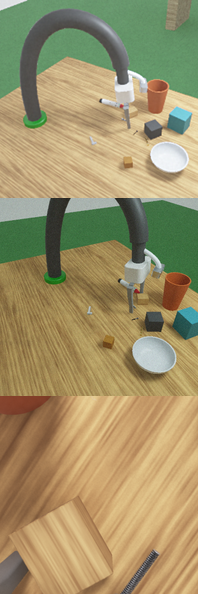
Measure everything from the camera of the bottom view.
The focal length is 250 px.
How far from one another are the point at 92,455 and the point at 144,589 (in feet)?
0.266

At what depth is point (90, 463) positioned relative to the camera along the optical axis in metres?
0.138

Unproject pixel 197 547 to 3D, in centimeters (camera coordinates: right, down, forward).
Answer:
(5.6, 3.0, 14.0)

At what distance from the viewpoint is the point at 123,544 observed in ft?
0.463

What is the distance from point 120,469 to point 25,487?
5.3 cm

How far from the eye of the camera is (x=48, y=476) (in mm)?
140

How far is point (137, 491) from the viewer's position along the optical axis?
13.9 cm

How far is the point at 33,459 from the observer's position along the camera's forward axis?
0.139m

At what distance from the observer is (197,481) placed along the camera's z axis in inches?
5.40

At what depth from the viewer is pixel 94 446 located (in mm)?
138

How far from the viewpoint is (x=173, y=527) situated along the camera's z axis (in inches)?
5.50

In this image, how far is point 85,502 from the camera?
14.0 centimetres

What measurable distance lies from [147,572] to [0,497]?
0.093 meters

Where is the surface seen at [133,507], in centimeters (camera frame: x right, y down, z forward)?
(1.9, 0.7, 13.9)

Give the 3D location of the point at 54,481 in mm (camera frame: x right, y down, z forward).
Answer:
(-24, -7, 140)
